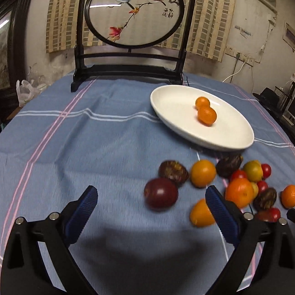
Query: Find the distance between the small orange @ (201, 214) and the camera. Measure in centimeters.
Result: Approximately 12.9 cm.
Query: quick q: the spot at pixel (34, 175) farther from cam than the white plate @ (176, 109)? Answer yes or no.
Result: No
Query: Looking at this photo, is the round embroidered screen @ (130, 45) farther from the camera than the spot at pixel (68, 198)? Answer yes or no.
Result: Yes
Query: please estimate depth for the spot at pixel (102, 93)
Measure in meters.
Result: The spot at pixel (102, 93) sits about 0.348 m away.
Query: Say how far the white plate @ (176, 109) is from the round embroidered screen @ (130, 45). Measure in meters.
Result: It comes to 0.257 m.
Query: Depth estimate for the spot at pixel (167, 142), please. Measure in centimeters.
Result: The depth is 23.5 cm.
